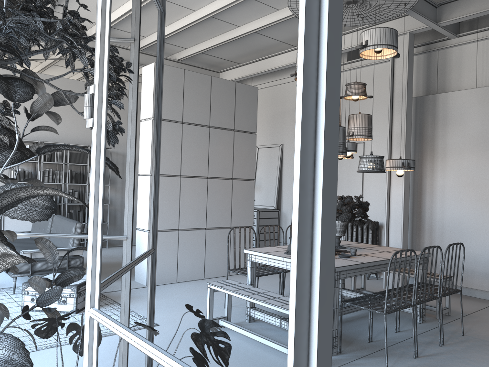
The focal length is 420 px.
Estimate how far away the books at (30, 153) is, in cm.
860.5
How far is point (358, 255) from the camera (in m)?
4.459
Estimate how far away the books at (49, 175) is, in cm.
887.0
